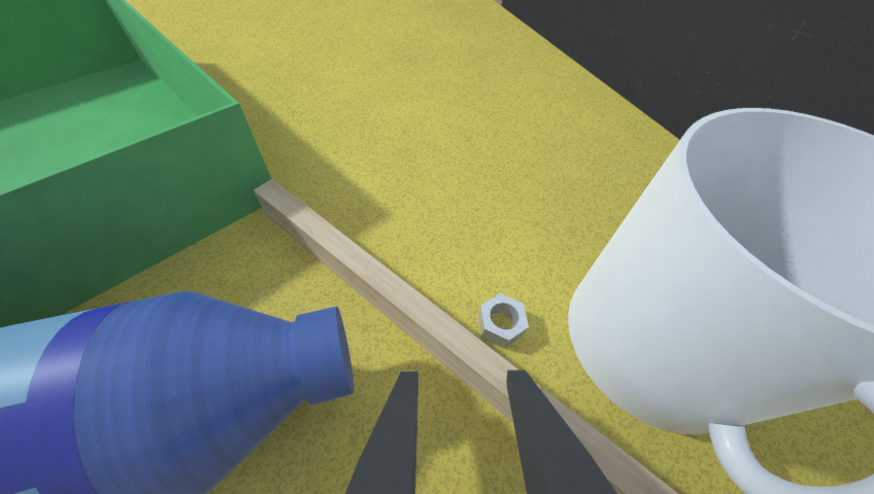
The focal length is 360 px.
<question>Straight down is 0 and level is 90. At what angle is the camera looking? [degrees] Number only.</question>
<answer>36</answer>
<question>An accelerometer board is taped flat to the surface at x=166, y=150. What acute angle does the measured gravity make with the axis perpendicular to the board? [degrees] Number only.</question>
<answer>90</answer>
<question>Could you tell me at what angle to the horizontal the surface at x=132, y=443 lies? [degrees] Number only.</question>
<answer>39</answer>
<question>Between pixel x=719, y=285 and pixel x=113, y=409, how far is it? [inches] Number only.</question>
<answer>5.8</answer>
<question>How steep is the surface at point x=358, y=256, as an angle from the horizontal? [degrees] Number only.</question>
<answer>0</answer>
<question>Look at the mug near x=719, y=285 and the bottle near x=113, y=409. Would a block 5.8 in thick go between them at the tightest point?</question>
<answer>no</answer>
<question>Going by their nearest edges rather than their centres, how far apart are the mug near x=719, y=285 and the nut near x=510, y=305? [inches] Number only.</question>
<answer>0.9</answer>
